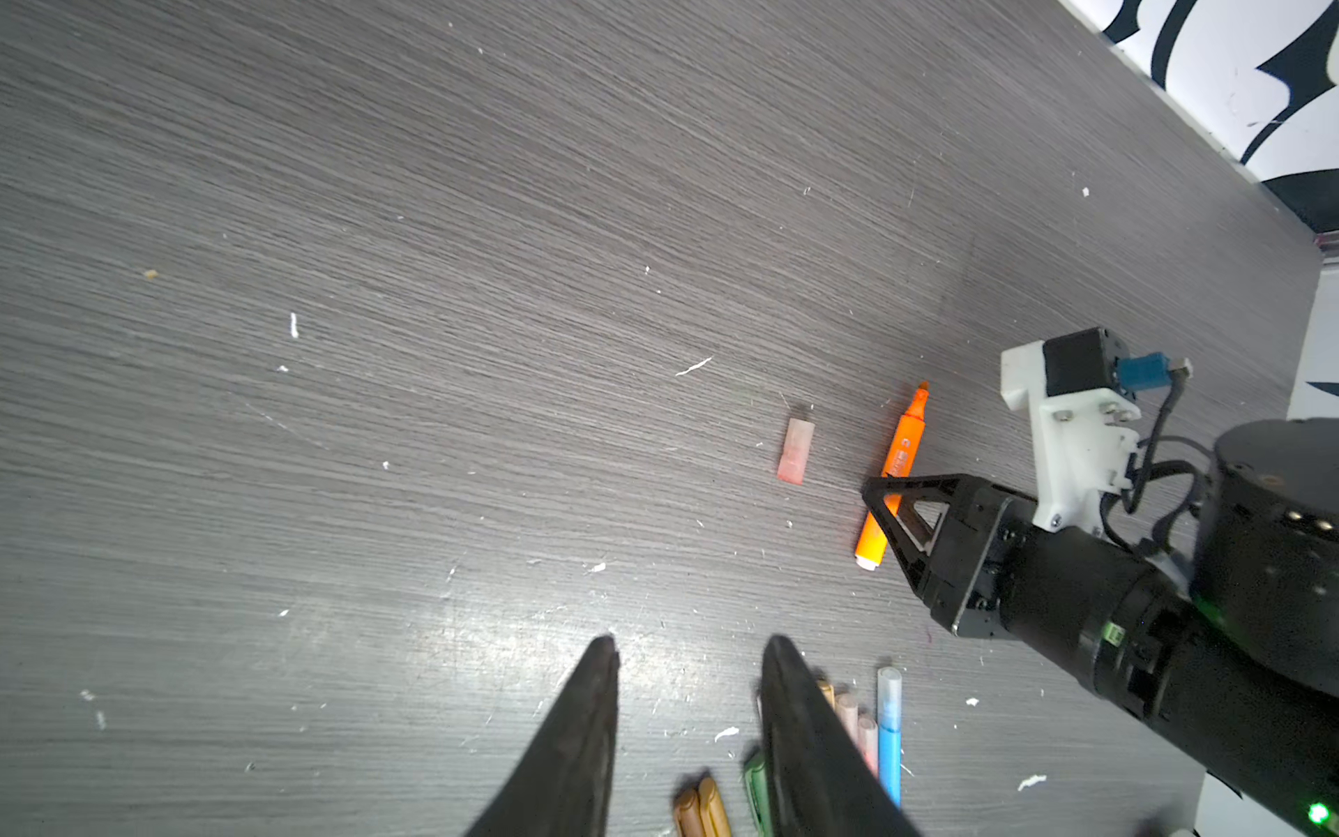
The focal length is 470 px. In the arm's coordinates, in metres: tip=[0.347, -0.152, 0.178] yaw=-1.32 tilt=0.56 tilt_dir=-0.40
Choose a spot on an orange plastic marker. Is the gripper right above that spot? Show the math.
Orange plastic marker: pixel (909, 434)
Spot straight below the gripper: (572, 493)
Gap right in the picture ~ 0.217 m
Gap up in the picture ~ 0.022 m
Picture right, in the arm's axes = (cos(yaw), sin(yaw)) = (cos(-1.32), sin(-1.32)) = (0.248, -0.969)
Picture up, in the arm's axes = (-sin(yaw), cos(yaw)) = (0.969, 0.248)
Move = gap right * picture right + gap up * picture up = 0.217 * (0.248, -0.969) + 0.022 * (0.969, 0.248) = (0.075, -0.205) m
New position = tip + move = (0.347, -0.152) + (0.075, -0.205) = (0.422, -0.357) m
Length of the move = sqrt(0.075**2 + (-0.205)**2) = 0.218 m
Lined up (within 0.02 m)? 0.218 >= 0.02, so no
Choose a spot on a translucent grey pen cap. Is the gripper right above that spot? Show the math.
Translucent grey pen cap: pixel (890, 678)
Spot straight below the gripper: (572, 493)
Gap right in the picture ~ 0.213 m
Gap up in the picture ~ -0.138 m
Picture right, in the arm's axes = (cos(yaw), sin(yaw)) = (cos(-1.32), sin(-1.32)) = (0.248, -0.969)
Picture up, in the arm's axes = (-sin(yaw), cos(yaw)) = (0.969, 0.248)
Move = gap right * picture right + gap up * picture up = 0.213 * (0.248, -0.969) + (-0.138) * (0.969, 0.248) = (-0.081, -0.241) m
New position = tip + move = (0.347, -0.152) + (-0.081, -0.241) = (0.266, -0.393) m
Length of the move = sqrt((-0.081)**2 + (-0.241)**2) = 0.254 m
Lined up (within 0.02 m)? 0.254 >= 0.02, so no
